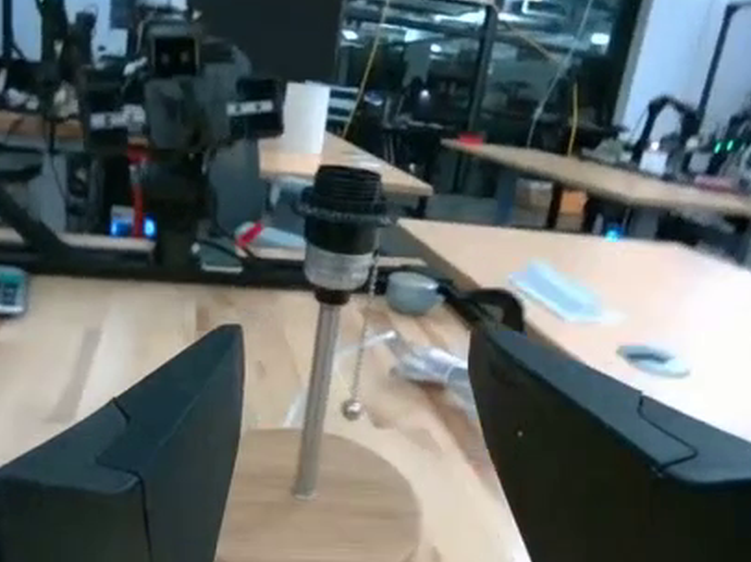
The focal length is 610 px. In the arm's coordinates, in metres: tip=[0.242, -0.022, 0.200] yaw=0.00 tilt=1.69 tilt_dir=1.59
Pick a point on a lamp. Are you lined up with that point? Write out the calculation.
Lamp: at (320, 378)
Spot straight below the gripper: below the picture
Offset right in the picture ~ 0.007 m
Offset up in the picture ~ 0.202 m
Picture right, in the arm's axes = (cos(yaw), sin(yaw)) = (cos(0.00), sin(0.00)) = (1.000, 0.000)
Picture up, in the arm's axes = (-sin(yaw), cos(yaw)) = (0.000, 1.000)
Move = offset right * picture right + offset up * picture up = 0.007 * (1.000, 0.000) + 0.202 * (0.000, 1.000) = (0.007, 0.202) m
Goal = tip + move = (0.242, -0.022) + (0.007, 0.202) = (0.249, 0.180) m
Distance to move = sqrt(0.007**2 + 0.202**2) = 0.202 m
Lined up (within 0.02 m)? 0.202 >= 0.02, so no
